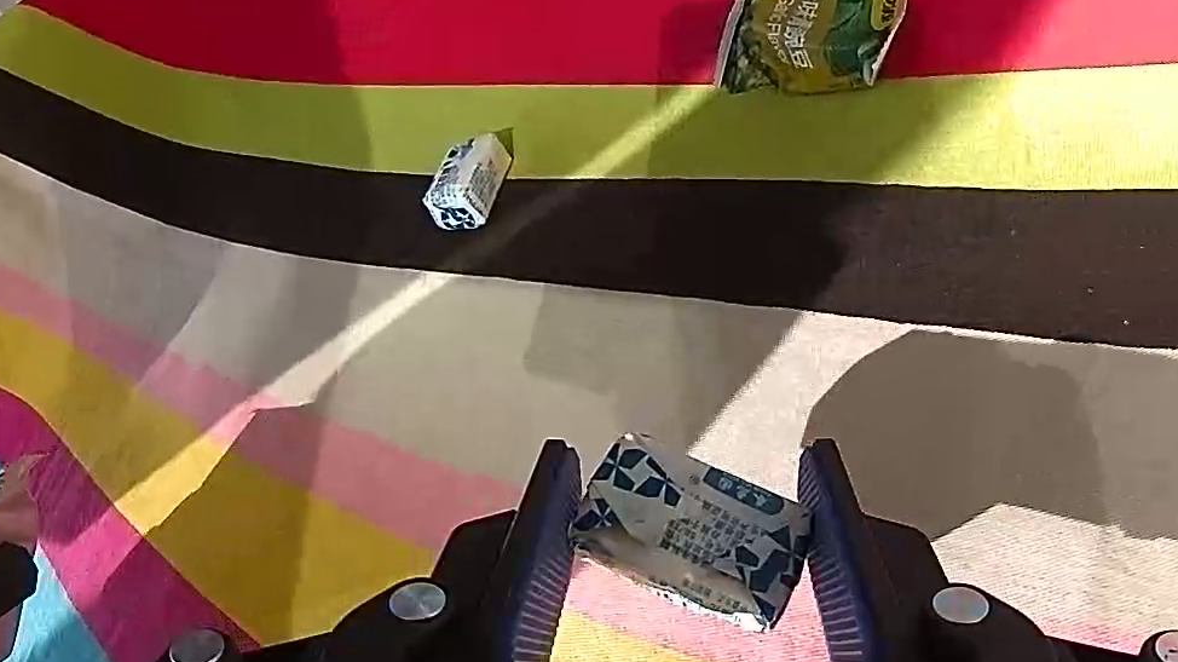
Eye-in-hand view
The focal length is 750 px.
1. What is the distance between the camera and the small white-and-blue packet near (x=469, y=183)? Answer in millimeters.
The distance between the lens and the small white-and-blue packet near (x=469, y=183) is 241 mm.
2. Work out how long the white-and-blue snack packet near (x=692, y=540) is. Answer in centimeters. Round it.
A ruler laid along the white-and-blue snack packet near (x=692, y=540) would read about 4 cm.
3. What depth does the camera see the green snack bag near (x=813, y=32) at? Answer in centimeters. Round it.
The range from the camera to the green snack bag near (x=813, y=32) is 21 cm.
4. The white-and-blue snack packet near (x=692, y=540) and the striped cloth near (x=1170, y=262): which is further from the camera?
Of the two, the white-and-blue snack packet near (x=692, y=540) and the striped cloth near (x=1170, y=262), the farther is the striped cloth.
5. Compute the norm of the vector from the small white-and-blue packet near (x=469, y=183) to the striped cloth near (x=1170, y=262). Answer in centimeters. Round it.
distance from the small white-and-blue packet near (x=469, y=183) to the striped cloth near (x=1170, y=262) is roughly 21 cm
